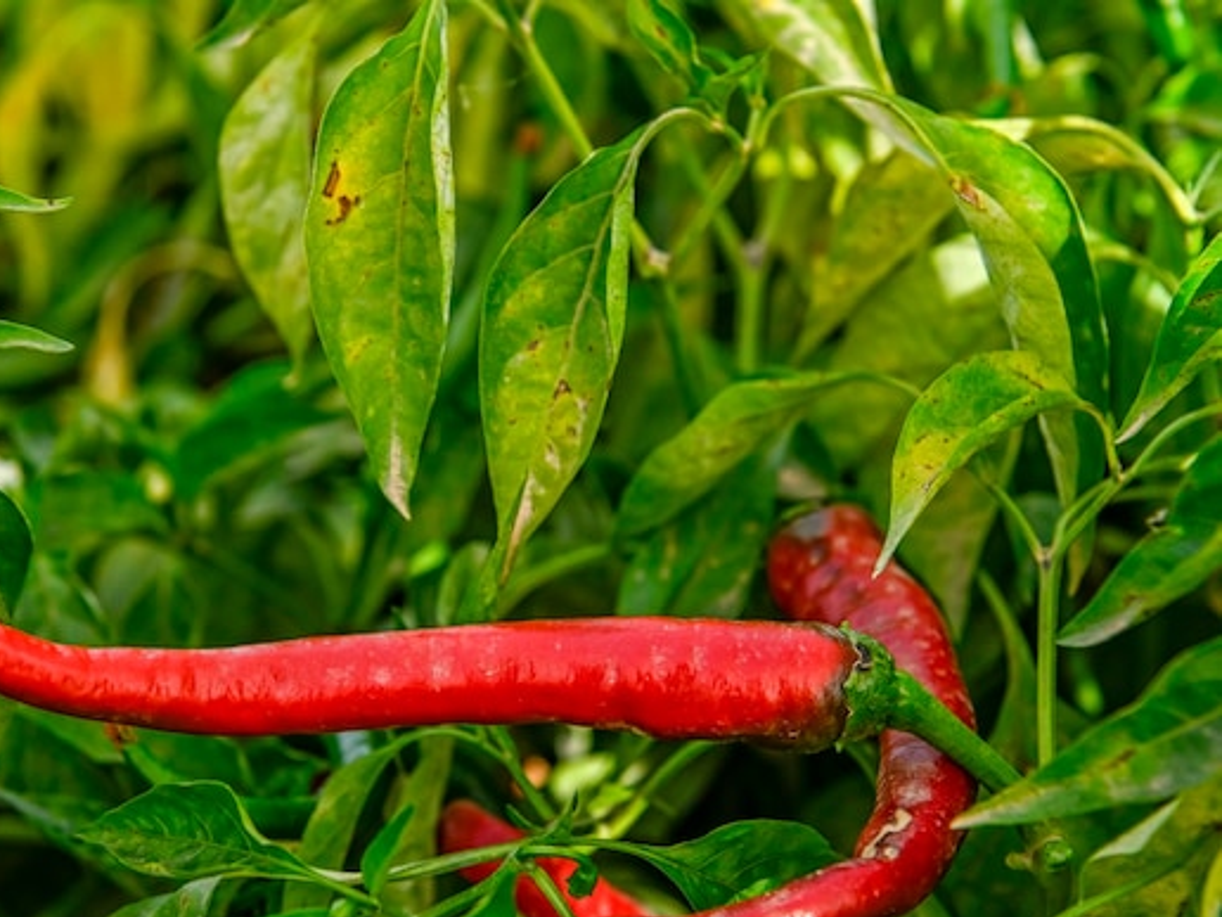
> Let me know whether the second red chili pepper at pixel column 901, row 783 is farther from the camera than 30cm.
1. Yes
2. No
1.
> What's the distance to the long curved red chili pepper at pixel column 413, row 671 from the camera position?
1. 41.2cm
2. 20.9cm
1.
> camera to the chili pepper stem at pixel column 948, row 733 distance pls
1. 20.2cm
2. 41.4cm
2.
> The spot at column 879, row 259 or the small green leaf at pixel column 552, row 337: which one is farther away from the camera?
1. the small green leaf at pixel column 552, row 337
2. the spot at column 879, row 259
2.
